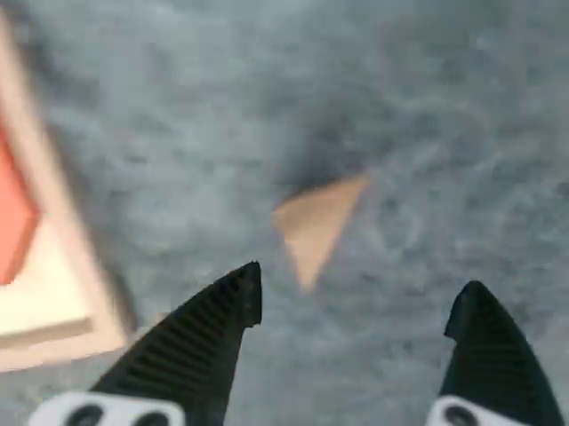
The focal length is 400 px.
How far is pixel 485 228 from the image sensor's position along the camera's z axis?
148mm

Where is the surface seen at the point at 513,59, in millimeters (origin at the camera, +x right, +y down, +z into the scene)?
(70, -49, 127)

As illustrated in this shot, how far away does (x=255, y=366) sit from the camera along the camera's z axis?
0.17 meters

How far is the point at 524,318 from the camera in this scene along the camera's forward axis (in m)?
0.16

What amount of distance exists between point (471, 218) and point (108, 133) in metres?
0.13

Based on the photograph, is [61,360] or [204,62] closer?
[204,62]

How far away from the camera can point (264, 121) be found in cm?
13.5

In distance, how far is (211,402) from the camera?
8.2cm

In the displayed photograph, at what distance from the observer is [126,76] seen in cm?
13.1

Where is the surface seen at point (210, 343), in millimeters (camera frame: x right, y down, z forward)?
(-19, 30, 94)

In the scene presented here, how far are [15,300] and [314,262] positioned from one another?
119mm

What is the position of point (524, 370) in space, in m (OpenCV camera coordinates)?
(0.050, 0.034, 0.086)

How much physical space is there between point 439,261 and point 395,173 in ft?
0.13

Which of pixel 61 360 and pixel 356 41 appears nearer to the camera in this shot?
pixel 356 41

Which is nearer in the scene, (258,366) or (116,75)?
(116,75)

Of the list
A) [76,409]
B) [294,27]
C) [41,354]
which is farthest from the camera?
[41,354]

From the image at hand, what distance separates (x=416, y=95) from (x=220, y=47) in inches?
2.55

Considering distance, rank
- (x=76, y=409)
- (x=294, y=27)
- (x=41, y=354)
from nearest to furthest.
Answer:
(x=76, y=409)
(x=294, y=27)
(x=41, y=354)

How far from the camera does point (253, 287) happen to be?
11.4 centimetres

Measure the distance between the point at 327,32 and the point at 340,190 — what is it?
0.05 meters

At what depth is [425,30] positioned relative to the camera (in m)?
0.12

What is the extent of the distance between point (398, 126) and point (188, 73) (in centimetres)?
7.1

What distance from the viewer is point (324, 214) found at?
14.1cm
